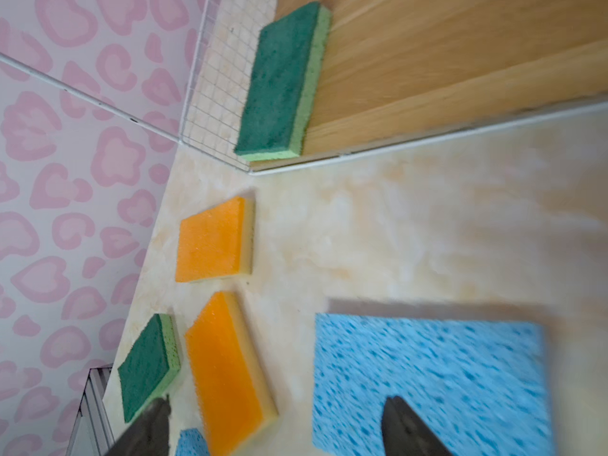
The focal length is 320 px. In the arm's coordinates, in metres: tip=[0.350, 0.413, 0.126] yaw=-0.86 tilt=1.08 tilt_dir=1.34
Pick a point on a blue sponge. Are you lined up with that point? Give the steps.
Blue sponge: pixel (465, 369)
Spot straight below the gripper: (422, 388)
Offset right in the picture ≈ 0.021 m
Offset up in the picture ≈ 0.009 m
Picture right, in the arm's axes = (cos(yaw), sin(yaw)) = (cos(-0.86), sin(-0.86)) = (0.652, -0.758)
Picture up, in the arm's axes = (-sin(yaw), cos(yaw)) = (0.758, 0.652)
Move = offset right × picture right + offset up × picture up = 0.021 × (0.652, -0.758) + 0.009 × (0.758, 0.652) = (0.021, -0.010) m
New position = tip + move = (0.350, 0.413) + (0.021, -0.010) = (0.371, 0.403) m
Length of the move = √(0.021² + (-0.010)²) = 0.023 m
Lined up (within 0.02 m)? 0.023 ≥ 0.02, so no
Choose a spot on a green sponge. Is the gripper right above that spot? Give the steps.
Green sponge: pixel (294, 38)
Spot straight below the gripper: (422, 388)
Offset right in the picture ≈ -0.055 m
Offset up in the picture ≈ 0.240 m
Picture right, in the arm's axes = (cos(yaw), sin(yaw)) = (cos(-0.86), sin(-0.86)) = (0.652, -0.758)
Picture up, in the arm's axes = (-sin(yaw), cos(yaw)) = (0.758, 0.652)
Move = offset right × picture right + offset up × picture up = -0.055 × (0.652, -0.758) + 0.240 × (0.758, 0.652) = (0.146, 0.198) m
New position = tip + move = (0.350, 0.413) + (0.146, 0.198) = (0.496, 0.611) m
Length of the move = √(0.146² + 0.198²) = 0.246 m
Lined up (within 0.02 m)? 0.246 ≥ 0.02, so no
